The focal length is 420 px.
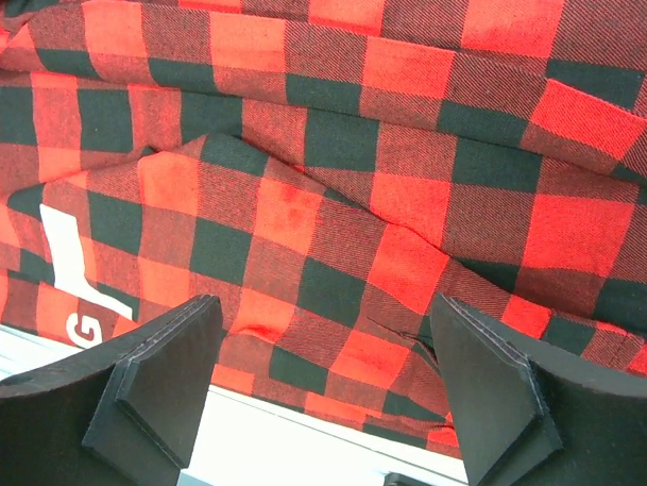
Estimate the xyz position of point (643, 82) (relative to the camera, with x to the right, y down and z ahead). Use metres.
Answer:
(0.136, -0.068, 0.175)

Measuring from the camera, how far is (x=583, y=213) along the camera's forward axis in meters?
0.192

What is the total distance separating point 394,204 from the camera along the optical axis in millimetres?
226

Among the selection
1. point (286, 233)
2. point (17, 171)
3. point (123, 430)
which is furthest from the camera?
point (17, 171)

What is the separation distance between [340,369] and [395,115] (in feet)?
0.500

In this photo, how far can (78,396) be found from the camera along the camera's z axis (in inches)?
2.61

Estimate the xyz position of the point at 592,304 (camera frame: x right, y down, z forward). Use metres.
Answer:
(0.137, 0.031, 0.210)

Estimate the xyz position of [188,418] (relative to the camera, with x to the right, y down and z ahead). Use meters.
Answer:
(-0.038, 0.049, 0.116)

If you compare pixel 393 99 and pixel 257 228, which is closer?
pixel 393 99

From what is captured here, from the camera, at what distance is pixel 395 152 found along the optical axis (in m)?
0.222

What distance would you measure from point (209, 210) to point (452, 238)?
0.140 metres

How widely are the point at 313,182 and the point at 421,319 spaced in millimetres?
96

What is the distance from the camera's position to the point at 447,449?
253mm

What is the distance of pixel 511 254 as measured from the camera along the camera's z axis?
21.0 cm

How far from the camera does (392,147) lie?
0.221 m

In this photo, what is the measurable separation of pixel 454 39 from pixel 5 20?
258mm

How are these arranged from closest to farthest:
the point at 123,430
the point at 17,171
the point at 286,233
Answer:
the point at 123,430
the point at 286,233
the point at 17,171

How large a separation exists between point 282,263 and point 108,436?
0.175 meters

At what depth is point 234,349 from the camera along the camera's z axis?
277mm

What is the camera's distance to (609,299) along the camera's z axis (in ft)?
0.677

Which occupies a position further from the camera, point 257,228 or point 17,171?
point 17,171

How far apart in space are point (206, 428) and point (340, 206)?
219mm

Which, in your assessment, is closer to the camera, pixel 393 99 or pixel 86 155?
pixel 393 99
